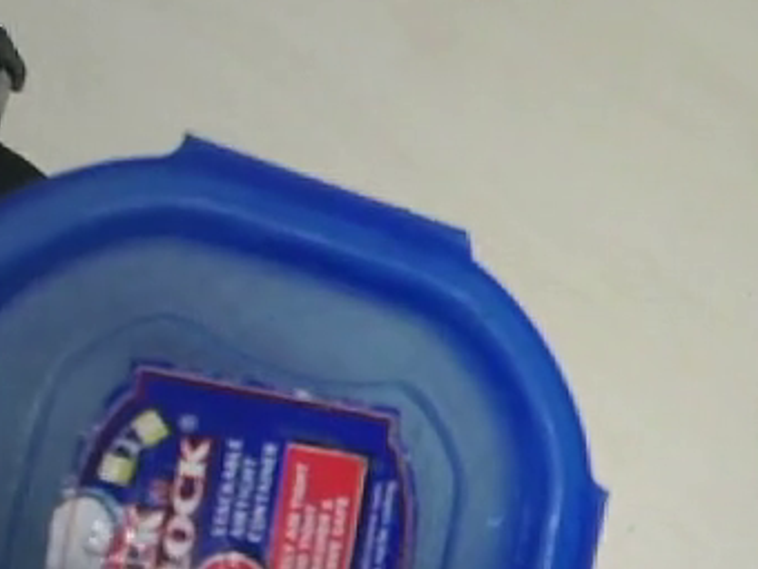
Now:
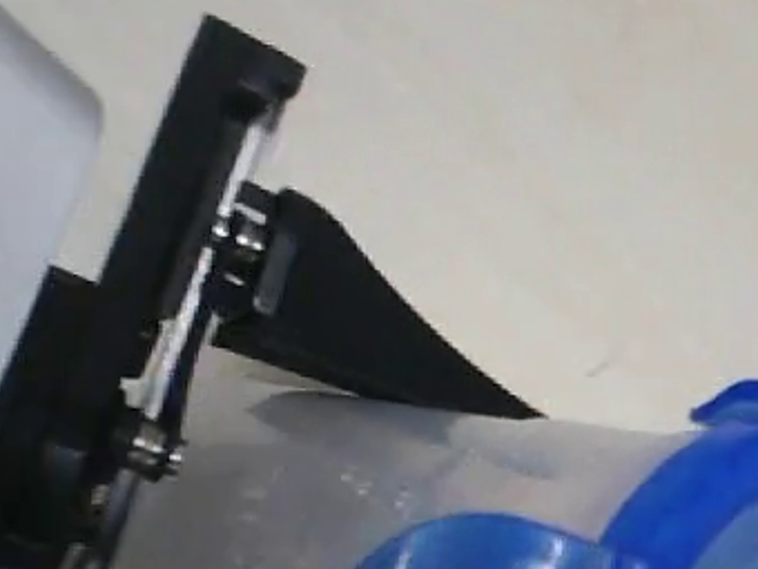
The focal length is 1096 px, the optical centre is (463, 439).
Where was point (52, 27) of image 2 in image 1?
out of view
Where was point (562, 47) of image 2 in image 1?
[347, 32]
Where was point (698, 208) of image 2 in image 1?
[503, 150]
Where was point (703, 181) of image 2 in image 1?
[503, 124]
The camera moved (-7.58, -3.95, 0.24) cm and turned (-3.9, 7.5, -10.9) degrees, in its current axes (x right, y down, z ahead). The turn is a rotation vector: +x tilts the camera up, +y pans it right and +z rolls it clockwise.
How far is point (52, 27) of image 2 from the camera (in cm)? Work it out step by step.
Match in image 1: out of view, so can't triangulate
Depth by eye ≈ 27.8 cm
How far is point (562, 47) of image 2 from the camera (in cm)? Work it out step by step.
Match in image 1: (347, 32)
Lens distortion: small
Without the rotation = (347, 32) rotated by (3.9, -7.5, 10.9) degrees = (285, -93)
Disparity in x = 285 − 562 = -277 px
Pixels from centre = 285 − 463 = -178 px
Depth = (focal length × move right − pixels from centre × move ahead) ÷ disparity = (1096 × (-7.58) − (-178) × 0.24) ÷ (-277) = (-8307.68 − (-42.72)) ÷ (-277) = -8264.96 ÷ (-277) = 29.8 cm
